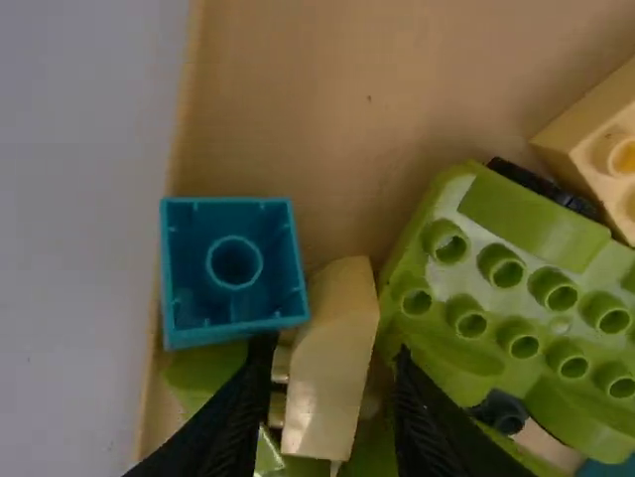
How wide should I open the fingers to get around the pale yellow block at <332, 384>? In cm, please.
I'd put it at 1.9 cm.
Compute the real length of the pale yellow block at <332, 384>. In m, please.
Best guess, 0.056 m.
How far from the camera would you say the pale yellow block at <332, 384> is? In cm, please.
Somewhere near 9.8 cm.
